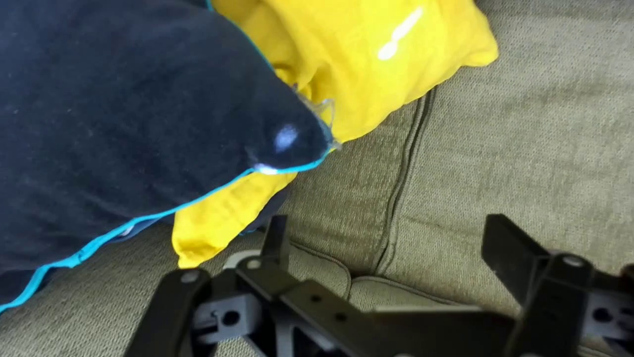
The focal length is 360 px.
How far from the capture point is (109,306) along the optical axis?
0.34 metres

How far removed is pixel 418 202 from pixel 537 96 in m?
0.18

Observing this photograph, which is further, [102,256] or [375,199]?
[375,199]

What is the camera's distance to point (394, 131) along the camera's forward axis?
456mm

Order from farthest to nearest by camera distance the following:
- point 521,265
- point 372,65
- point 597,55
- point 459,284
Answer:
point 459,284 > point 597,55 > point 372,65 > point 521,265

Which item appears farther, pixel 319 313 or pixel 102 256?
pixel 102 256

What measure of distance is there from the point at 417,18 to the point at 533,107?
0.624 feet

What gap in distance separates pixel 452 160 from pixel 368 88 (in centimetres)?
17.3

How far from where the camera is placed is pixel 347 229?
48.8 cm

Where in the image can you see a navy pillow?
[138,109]

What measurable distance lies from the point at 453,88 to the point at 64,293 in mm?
464

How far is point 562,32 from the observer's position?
38.3 centimetres

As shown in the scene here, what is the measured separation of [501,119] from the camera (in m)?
0.42

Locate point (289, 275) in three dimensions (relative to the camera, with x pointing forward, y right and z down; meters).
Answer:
(0.109, -0.009, 0.028)

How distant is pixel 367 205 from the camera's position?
47.9 centimetres

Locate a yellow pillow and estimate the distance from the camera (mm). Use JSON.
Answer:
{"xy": [351, 64], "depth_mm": 309}

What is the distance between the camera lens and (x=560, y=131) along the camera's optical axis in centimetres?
39.8

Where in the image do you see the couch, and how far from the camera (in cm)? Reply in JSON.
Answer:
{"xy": [540, 158], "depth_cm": 40.8}

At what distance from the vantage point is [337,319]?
8.4 centimetres

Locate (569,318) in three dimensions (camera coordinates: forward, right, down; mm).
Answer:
(84, 58, 32)
